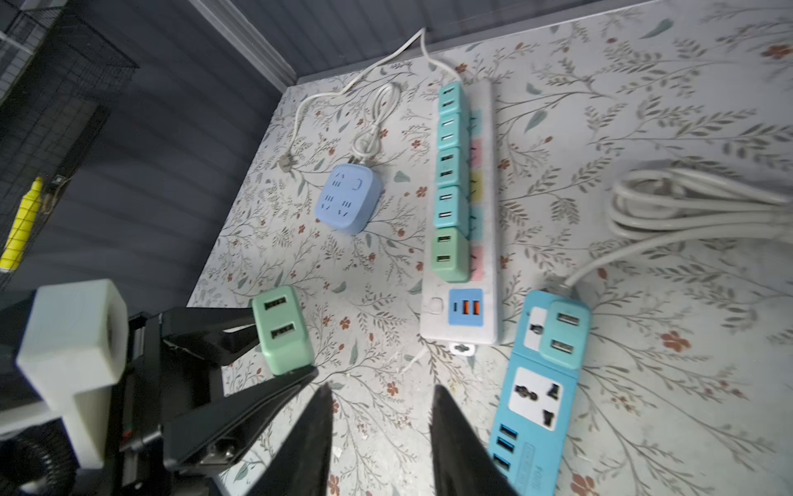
If the gripper stays where it is, which is closer to its fingertips, the white strip at x=494, y=215 or the bare socket? Answer in JSON.
=> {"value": "bare socket"}
In the camera view, which horizontal direction from the blue power strip at x=540, y=428 is the gripper in? Answer in JSON.
=> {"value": "left"}
In image coordinates, must the blue power strip at x=540, y=428 move up or down to reach the white strip at x=494, y=215? Answer in JSON.
=> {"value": "up"}
